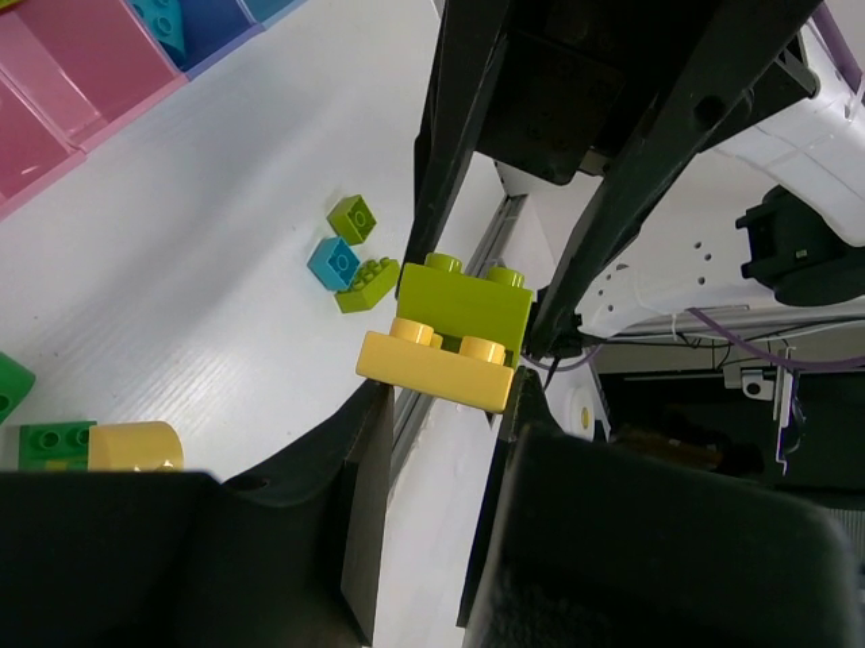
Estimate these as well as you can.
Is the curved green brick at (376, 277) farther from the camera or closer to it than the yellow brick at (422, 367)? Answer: farther
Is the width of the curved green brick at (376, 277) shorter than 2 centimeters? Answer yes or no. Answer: no
